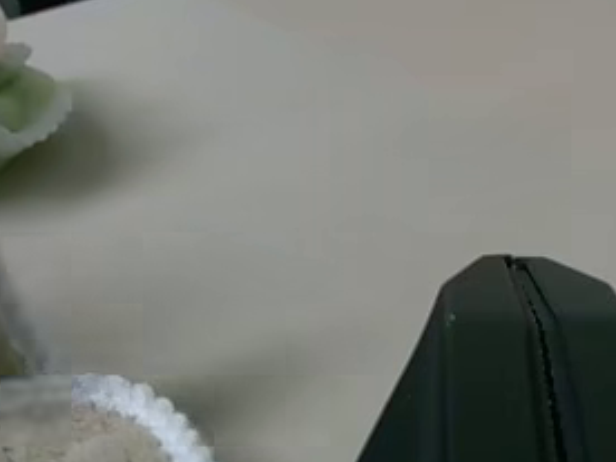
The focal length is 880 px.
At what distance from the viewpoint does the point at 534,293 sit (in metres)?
0.077

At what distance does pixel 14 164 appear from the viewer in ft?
1.423

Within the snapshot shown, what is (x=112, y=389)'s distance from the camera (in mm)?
212

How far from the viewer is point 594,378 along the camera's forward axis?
0.067 meters

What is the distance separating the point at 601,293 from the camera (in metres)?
0.077

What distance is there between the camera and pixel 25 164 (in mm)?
433

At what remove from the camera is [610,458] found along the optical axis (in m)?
0.061

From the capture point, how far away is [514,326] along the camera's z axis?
0.073 metres
